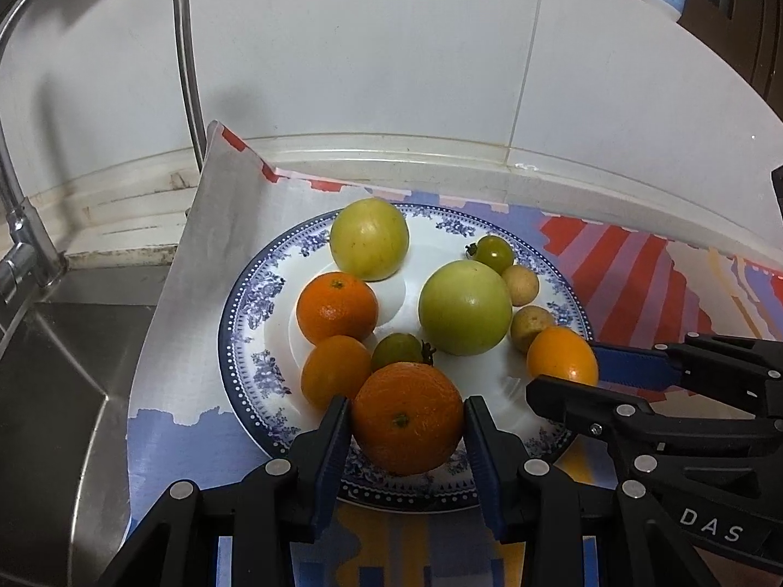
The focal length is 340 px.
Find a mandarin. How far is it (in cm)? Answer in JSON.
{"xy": [336, 307], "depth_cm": 15.8}
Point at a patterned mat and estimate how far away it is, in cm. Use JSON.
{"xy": [646, 276], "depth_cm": 26.0}
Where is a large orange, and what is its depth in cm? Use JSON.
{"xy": [406, 418], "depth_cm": 10.1}
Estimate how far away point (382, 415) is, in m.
0.103
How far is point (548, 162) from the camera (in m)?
0.266
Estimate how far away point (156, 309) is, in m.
0.147
